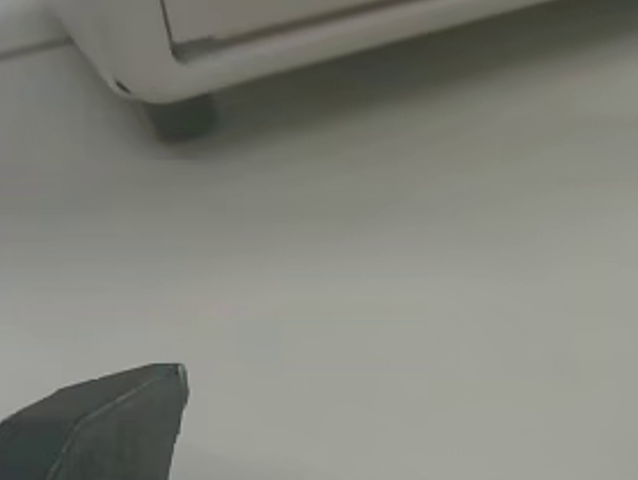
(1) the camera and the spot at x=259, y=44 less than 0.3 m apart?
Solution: Yes
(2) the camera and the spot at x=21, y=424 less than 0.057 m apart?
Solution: No
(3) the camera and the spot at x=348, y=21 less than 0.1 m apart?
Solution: No
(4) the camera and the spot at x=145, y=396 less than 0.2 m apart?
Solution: Yes
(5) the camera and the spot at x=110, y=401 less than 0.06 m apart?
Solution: No
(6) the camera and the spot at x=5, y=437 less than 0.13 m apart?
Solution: Yes
